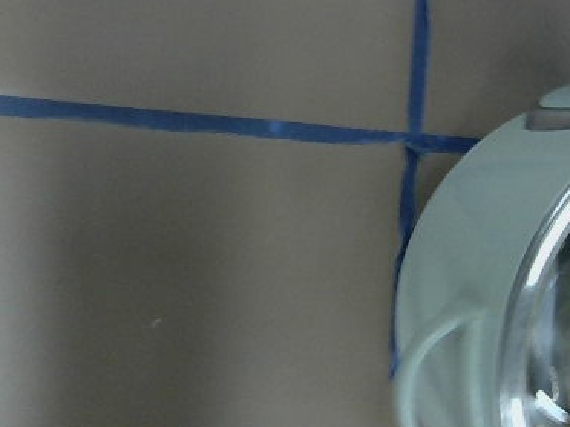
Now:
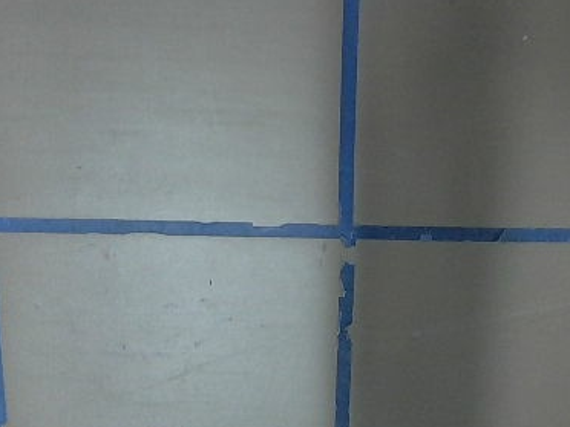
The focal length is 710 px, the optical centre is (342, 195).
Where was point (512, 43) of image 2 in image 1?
[143, 332]
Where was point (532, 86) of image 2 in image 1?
[170, 382]
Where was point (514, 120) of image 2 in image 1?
[149, 423]
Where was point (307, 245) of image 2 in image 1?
out of view
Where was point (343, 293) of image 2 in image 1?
out of view
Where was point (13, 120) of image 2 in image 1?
out of view
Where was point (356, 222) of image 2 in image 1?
out of view
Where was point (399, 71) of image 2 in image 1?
out of view
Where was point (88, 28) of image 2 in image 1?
out of view
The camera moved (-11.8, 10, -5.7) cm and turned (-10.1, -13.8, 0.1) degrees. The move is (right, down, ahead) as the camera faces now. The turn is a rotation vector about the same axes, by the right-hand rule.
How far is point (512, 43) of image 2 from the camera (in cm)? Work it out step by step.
Match in image 1: (143, 332)
Lens distortion: small
With the camera's turn undone = (143, 332) rotated by (10.1, 13.8, -0.1) degrees = (321, 202)
Shift in x = 321 - 512 = -191 px
Pixels from centre = 321 - 342 = -21 px
Depth = (focal length * move right - pixels from centre * move ahead) / shift = (710 * (-11.8) - (-21) * (-5.7)) / (-191) = (-8378 - 119.7) / (-191) = -8497.7 / (-191) = 44.5 cm
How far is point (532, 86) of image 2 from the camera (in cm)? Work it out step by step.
Match in image 1: (170, 382)
Lens distortion: small
With the camera's turn undone = (170, 382) rotated by (10.1, 13.8, -0.1) degrees = (347, 249)
Shift in x = 347 - 532 = -185 px
Pixels from centre = 347 - 342 = 5 px
Depth = (focal length * move right - pixels from centre * move ahead) / shift = (710 * (-11.8) - 5 * (-5.7)) / (-185) = (-8378 - (-28.5)) / (-185) = -8349.5 / (-185) = 45.1 cm
